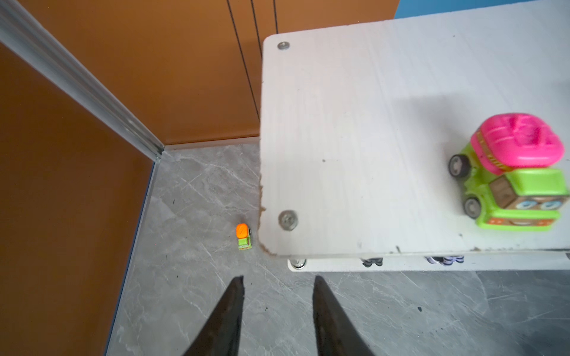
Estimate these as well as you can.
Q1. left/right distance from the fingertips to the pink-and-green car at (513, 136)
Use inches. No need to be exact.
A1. 4 inches to the right.

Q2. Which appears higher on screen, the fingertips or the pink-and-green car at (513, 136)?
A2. The pink-and-green car at (513, 136).

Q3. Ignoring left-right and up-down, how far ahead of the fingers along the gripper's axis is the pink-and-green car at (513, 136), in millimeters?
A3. 28 millimeters.

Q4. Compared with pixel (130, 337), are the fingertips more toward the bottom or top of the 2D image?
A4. Top.

